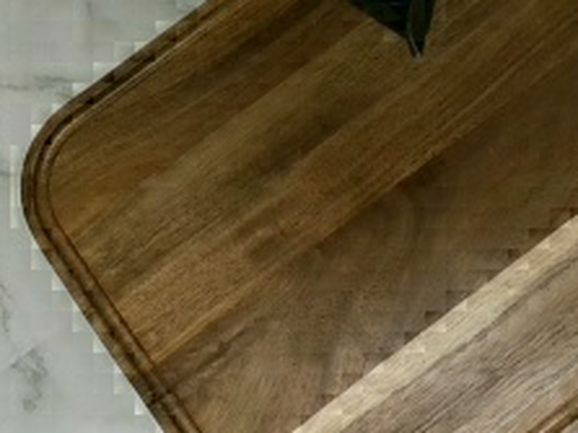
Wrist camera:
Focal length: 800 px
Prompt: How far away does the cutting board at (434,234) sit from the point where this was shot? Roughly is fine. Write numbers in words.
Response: Forty-three centimetres.

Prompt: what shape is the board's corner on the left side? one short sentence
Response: The corner is rounded.

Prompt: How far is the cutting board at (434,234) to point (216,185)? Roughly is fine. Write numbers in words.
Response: Twelve centimetres.

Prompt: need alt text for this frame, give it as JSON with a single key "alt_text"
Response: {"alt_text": "Close-up of a brown wooden board with a grooved edge on a pale marbled surface, with a dark pointed object at the top"}

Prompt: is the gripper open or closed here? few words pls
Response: Can't tell from this view

